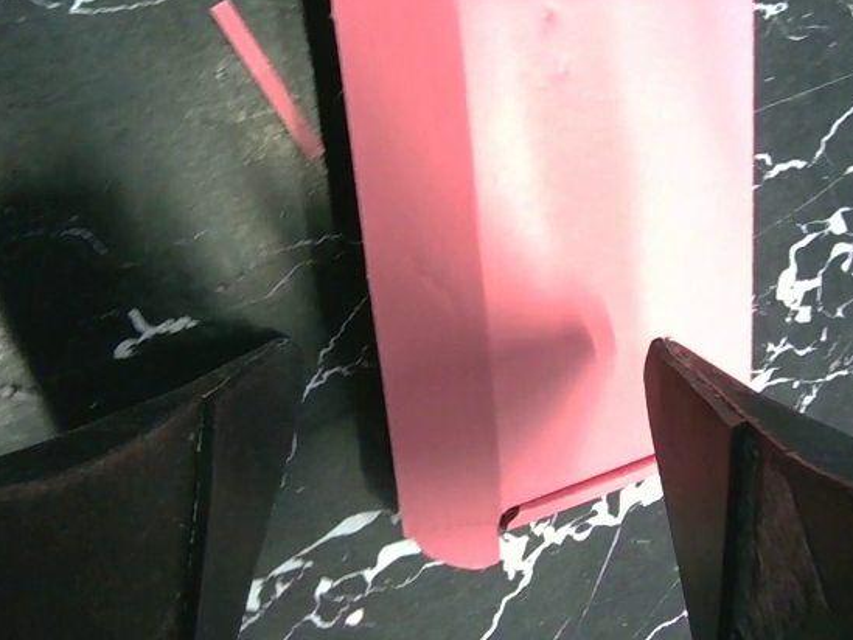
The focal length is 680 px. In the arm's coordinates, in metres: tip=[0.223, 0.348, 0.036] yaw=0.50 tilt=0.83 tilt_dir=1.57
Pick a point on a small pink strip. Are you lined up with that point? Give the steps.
Small pink strip: at (235, 30)
Spot straight below the gripper: (469, 353)
Offset right in the picture ≈ -0.041 m
Offset up in the picture ≈ 0.068 m
Picture right, in the arm's axes = (cos(yaw), sin(yaw)) = (cos(0.50), sin(0.50)) = (0.878, 0.479)
Picture up, in the arm's axes = (-sin(yaw), cos(yaw)) = (-0.479, 0.878)
Move = offset right × picture right + offset up × picture up = -0.041 × (0.878, 0.479) + 0.068 × (-0.479, 0.878) = (-0.069, 0.040) m
New position = tip + move = (0.223, 0.348) + (-0.069, 0.040) = (0.154, 0.388) m
Distance to move = √((-0.069)² + 0.040²) = 0.080 m
Lined up (within 0.02 m)? 0.080 ≥ 0.02, so no
